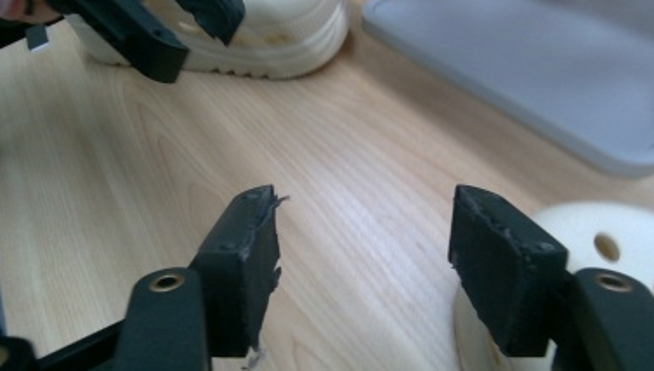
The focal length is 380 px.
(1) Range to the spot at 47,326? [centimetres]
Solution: 21.0 cm
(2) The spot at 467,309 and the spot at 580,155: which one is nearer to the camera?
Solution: the spot at 467,309
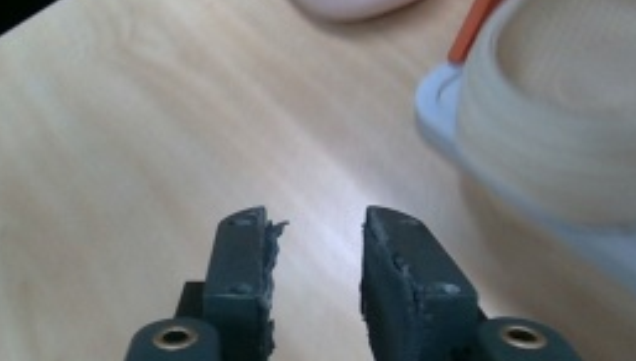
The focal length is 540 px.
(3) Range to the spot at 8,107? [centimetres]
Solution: 32.1 cm
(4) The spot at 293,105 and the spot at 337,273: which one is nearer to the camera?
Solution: the spot at 337,273
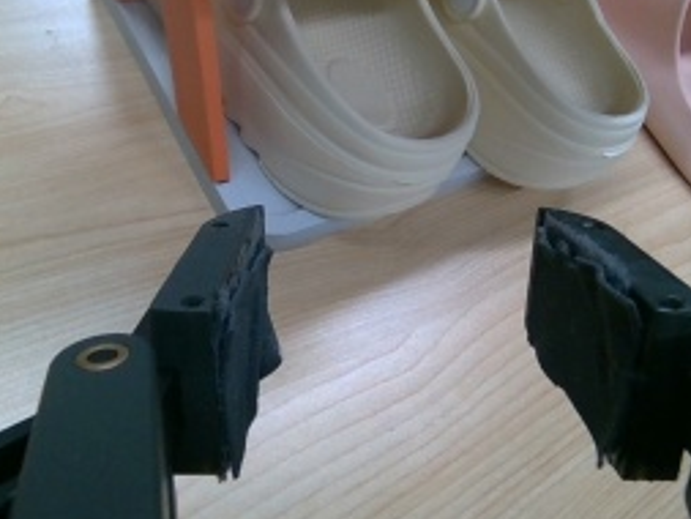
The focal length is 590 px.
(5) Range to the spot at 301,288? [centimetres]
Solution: 24.3 cm
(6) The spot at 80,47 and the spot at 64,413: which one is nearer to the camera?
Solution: the spot at 64,413
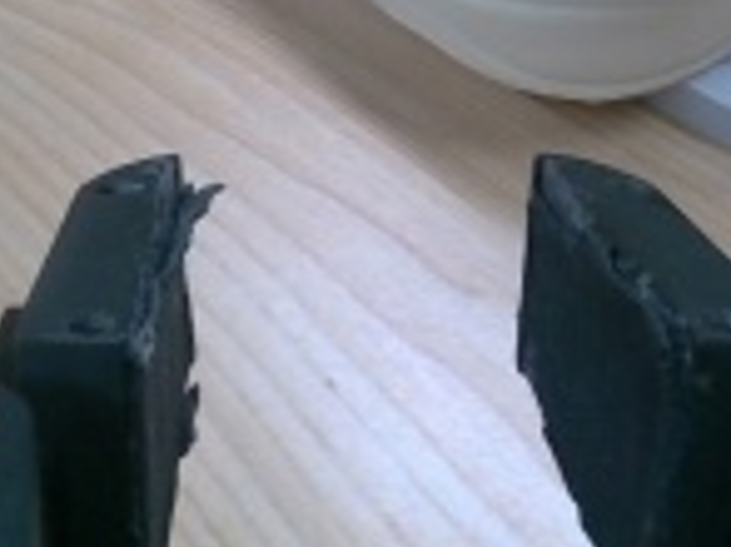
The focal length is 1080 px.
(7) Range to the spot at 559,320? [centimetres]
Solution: 9.5 cm
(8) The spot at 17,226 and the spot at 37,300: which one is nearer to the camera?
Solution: the spot at 37,300
